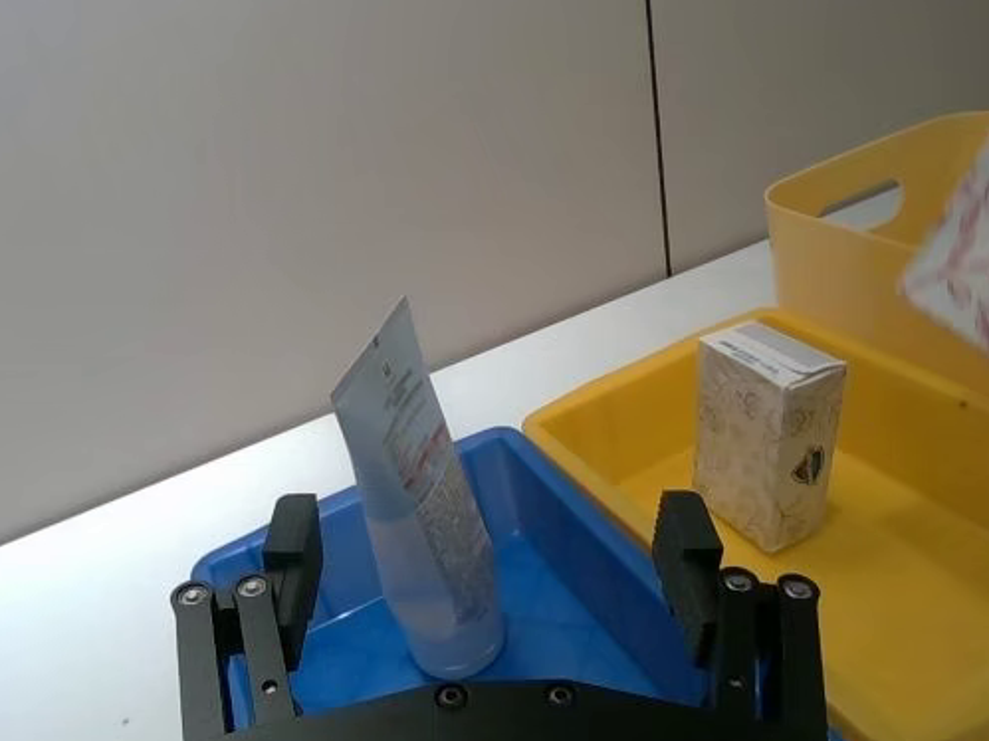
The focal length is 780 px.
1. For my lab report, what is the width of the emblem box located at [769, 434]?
64mm
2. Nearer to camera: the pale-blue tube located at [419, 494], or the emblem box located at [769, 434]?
the pale-blue tube
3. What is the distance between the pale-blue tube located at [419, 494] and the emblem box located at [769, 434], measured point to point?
171mm
